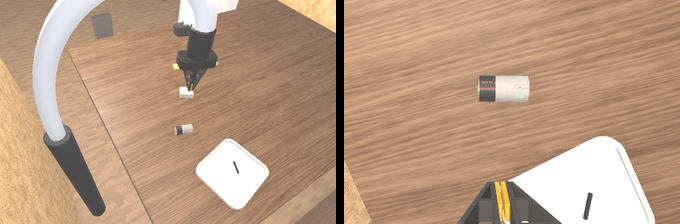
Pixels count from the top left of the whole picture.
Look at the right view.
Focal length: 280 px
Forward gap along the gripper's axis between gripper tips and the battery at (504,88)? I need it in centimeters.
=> roughly 20.4 centimeters
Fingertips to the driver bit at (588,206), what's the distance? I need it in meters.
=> roughly 0.312 meters
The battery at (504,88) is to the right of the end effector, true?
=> yes
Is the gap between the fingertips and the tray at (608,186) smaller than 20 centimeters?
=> no
